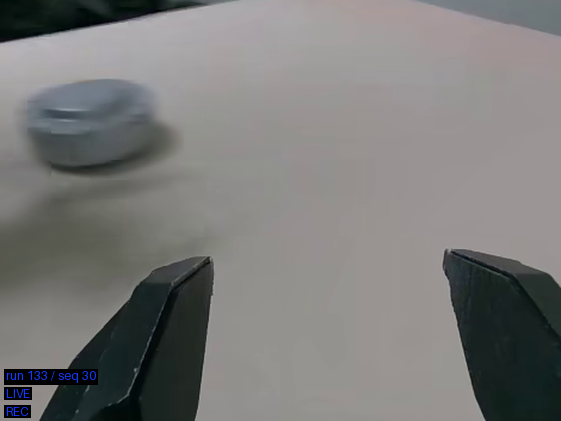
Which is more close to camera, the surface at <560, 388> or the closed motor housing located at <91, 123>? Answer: the surface at <560, 388>
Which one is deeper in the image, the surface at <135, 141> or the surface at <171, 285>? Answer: the surface at <135, 141>
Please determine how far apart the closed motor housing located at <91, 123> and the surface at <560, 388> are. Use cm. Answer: 30.6 cm
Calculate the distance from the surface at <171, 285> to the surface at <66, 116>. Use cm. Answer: 27.5 cm
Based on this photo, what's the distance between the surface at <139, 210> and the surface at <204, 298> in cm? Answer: 19.8 cm
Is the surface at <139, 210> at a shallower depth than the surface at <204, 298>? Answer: no
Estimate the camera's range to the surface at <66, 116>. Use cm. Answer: 31.1 cm
